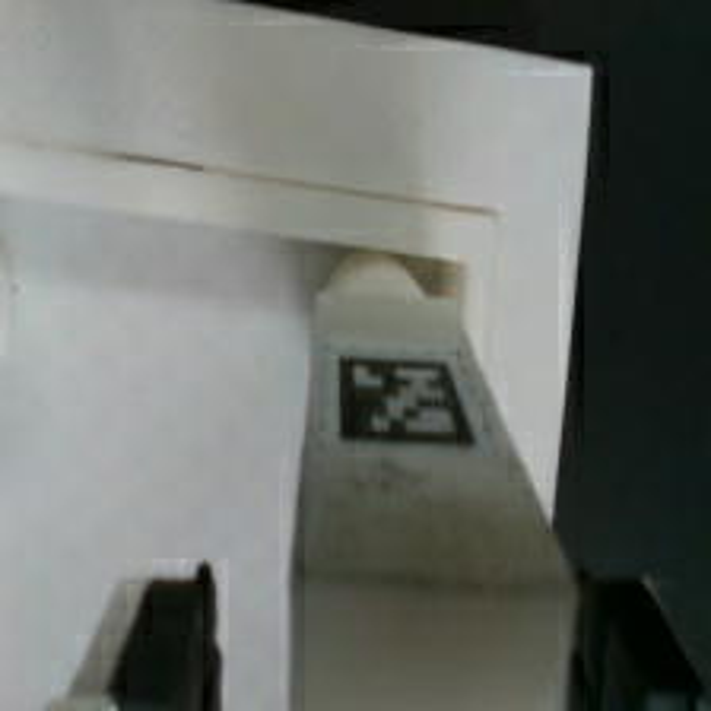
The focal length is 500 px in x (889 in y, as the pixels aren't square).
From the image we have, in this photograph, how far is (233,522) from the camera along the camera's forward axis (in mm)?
152

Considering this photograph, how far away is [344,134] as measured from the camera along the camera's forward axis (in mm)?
116

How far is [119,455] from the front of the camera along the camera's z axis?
0.15m

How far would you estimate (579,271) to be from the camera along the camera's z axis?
0.501 feet

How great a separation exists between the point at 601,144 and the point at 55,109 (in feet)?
0.47

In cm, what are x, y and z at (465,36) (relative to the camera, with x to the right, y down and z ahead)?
(2.9, -5.0, 14.1)

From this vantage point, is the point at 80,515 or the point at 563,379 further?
the point at 80,515

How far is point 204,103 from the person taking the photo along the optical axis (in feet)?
0.37

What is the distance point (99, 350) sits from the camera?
14.3cm

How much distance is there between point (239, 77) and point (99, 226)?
0.177 ft

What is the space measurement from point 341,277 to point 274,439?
0.04 metres

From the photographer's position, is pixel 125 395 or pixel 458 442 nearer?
pixel 458 442

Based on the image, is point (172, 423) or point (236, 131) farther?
point (172, 423)

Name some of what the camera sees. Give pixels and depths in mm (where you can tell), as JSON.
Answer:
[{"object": "panel", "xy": [192, 318], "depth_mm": 144}, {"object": "leg", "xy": [430, 477]}]

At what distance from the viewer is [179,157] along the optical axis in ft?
0.37

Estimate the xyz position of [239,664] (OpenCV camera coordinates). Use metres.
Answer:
(-0.038, 0.056, 0.159)

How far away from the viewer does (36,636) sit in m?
0.15

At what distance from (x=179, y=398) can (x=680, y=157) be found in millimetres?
154
